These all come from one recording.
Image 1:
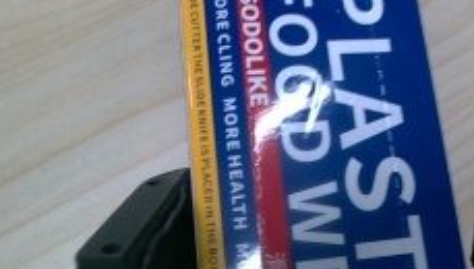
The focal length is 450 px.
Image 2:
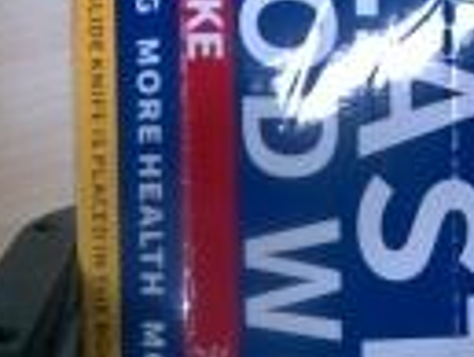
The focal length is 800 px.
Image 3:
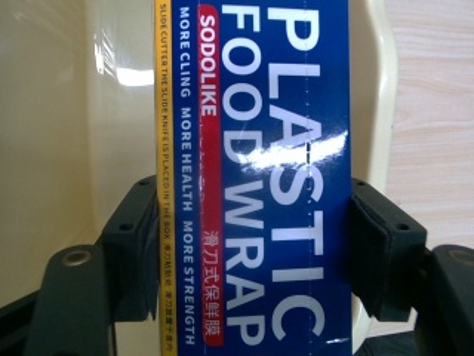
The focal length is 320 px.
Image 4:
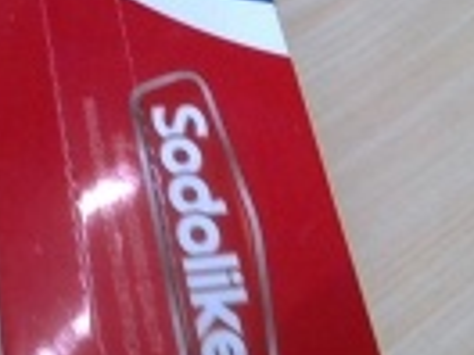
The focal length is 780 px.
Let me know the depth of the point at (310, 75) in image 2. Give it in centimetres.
8.6
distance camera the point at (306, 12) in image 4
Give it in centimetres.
20.2
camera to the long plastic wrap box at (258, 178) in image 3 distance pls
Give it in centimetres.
8.4
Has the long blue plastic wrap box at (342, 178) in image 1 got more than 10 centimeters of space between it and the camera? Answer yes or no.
no
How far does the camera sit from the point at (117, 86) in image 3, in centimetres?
25.0
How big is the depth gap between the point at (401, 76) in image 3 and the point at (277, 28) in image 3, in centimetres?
22.5
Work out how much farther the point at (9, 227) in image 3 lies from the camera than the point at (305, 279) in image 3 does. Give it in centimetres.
4.1
